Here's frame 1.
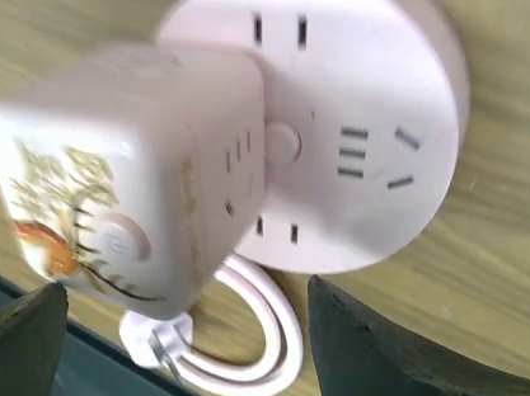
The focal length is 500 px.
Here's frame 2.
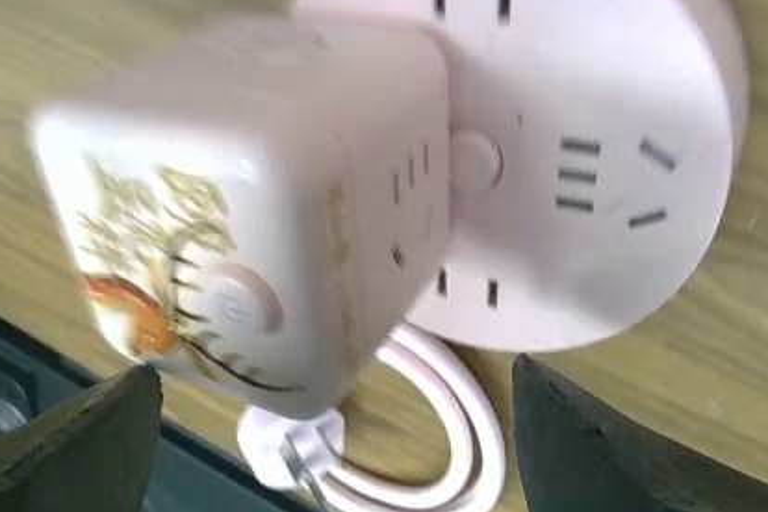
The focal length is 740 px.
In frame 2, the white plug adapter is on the left.
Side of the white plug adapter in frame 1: left.
